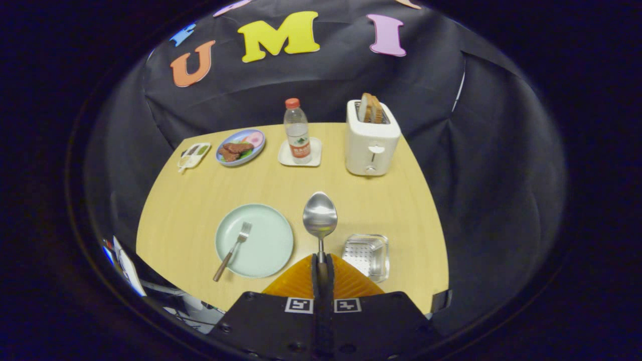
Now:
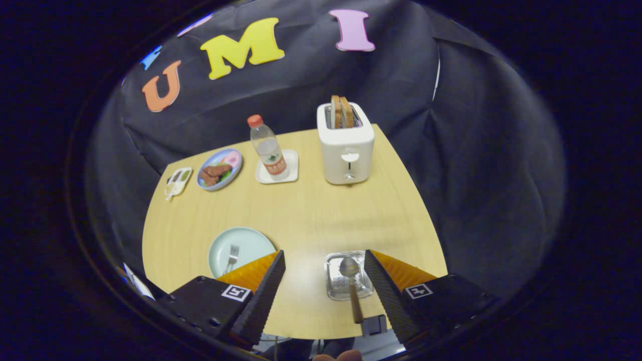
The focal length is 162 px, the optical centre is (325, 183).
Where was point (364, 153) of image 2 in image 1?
[388, 148]
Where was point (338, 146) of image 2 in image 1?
[367, 137]
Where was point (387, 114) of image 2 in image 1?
[408, 118]
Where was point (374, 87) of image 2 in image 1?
[399, 91]
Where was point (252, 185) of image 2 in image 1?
[273, 165]
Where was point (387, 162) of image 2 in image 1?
[404, 161]
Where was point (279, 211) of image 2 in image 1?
[298, 193]
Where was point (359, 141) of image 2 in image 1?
[386, 136]
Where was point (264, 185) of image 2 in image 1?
[285, 167]
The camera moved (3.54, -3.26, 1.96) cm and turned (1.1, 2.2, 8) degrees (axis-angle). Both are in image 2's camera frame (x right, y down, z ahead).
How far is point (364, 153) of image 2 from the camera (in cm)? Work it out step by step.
In image 1: (388, 148)
Lens distortion: too large to triangulate
Estimated depth ≈ 32.6 cm
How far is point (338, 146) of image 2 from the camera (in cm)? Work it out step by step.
In image 1: (367, 137)
Lens distortion: too large to triangulate
Estimated depth ≈ 31.1 cm
